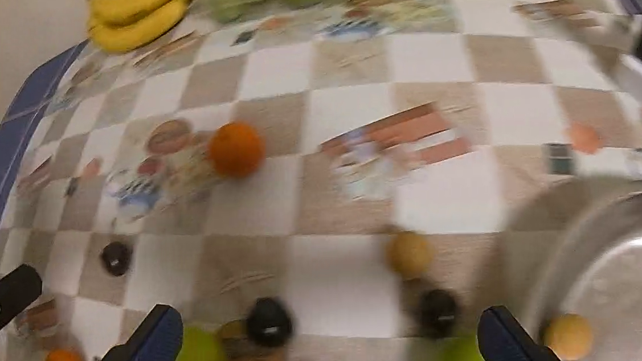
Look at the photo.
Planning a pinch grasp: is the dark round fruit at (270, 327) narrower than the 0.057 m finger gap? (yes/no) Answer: yes
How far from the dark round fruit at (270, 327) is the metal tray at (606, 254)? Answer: Around 0.205 m, point to point.
